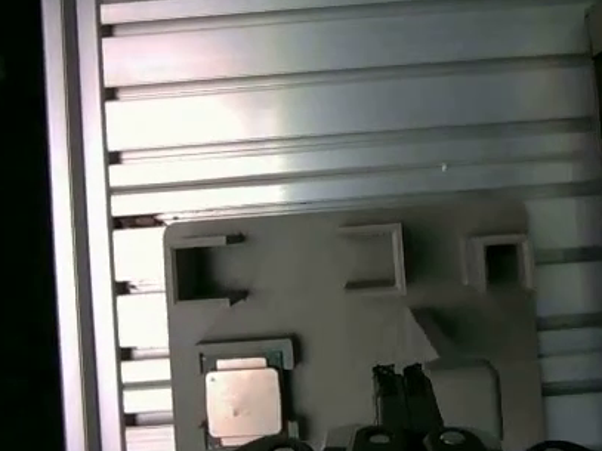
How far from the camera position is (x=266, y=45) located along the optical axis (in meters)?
0.358

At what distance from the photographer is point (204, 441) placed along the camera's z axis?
0.349 m

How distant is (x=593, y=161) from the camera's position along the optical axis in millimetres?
338

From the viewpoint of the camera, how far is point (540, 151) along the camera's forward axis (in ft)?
1.120

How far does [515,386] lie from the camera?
1.121ft

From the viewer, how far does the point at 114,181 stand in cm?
37.0

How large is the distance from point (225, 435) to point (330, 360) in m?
0.072

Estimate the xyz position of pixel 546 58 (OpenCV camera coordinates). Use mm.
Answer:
(150, -102, 340)

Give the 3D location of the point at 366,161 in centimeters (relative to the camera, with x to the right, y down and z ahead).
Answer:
(4.0, -3.9, 35.3)

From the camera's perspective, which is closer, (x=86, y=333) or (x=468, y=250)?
(x=468, y=250)

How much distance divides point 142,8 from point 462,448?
0.336 metres

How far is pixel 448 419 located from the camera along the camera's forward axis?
20.7 cm

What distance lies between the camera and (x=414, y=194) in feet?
1.151

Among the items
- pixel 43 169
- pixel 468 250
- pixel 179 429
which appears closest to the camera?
pixel 468 250

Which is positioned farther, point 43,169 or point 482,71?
point 43,169

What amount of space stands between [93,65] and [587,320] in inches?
13.36

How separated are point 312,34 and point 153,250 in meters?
0.164

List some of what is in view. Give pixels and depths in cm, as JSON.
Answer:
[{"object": "grey fixture", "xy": [330, 314], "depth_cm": 35.1}, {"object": "cpu", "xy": [244, 401], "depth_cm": 34.3}]
